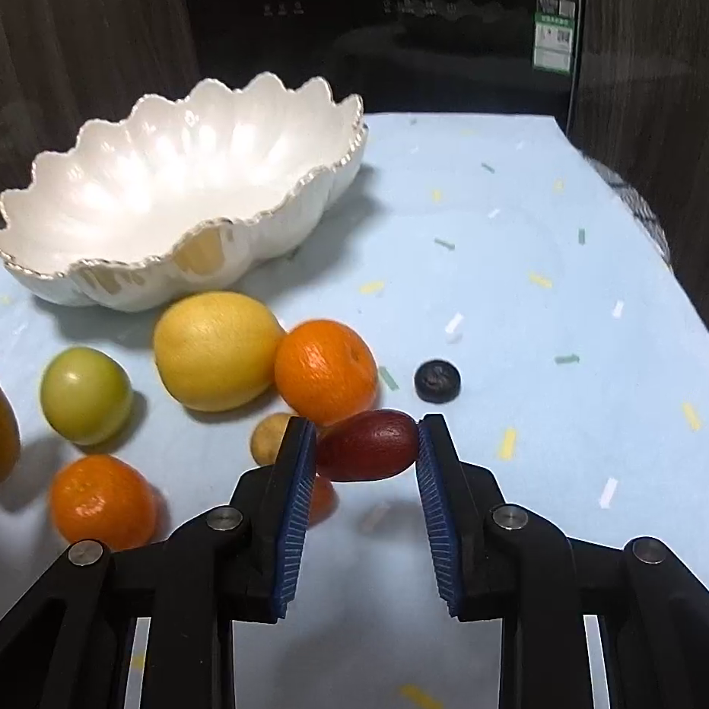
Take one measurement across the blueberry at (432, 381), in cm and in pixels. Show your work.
True size ≈ 2.1 cm
Edge pixels: (414, 381), (460, 381)
Size in pixels = 460 − 414 = 46 px
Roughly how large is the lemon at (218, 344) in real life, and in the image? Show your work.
True size ≈ 5.2 cm
Edge pixels: (218, 291), (218, 411)
Size in pixels = 411 − 291 = 120 px
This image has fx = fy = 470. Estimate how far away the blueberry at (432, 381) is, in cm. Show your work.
Depth = focal length × true size / size in pixels = 470 × 2.1 / 46 = 21.5 cm
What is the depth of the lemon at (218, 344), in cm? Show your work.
Depth = focal length × true size / size in pixels = 470 × 5.2 / 120 = 20.4 cm
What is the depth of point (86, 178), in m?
0.345
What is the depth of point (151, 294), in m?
0.225
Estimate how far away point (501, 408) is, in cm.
20.0
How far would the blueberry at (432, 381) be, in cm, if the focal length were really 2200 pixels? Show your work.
Depth = focal length × true size / size in pixels = 2200 × 2.1 / 46 = 100.4 cm
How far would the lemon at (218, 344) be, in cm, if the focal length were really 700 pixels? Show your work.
Depth = focal length × true size / size in pixels = 700 × 5.2 / 120 = 30.3 cm
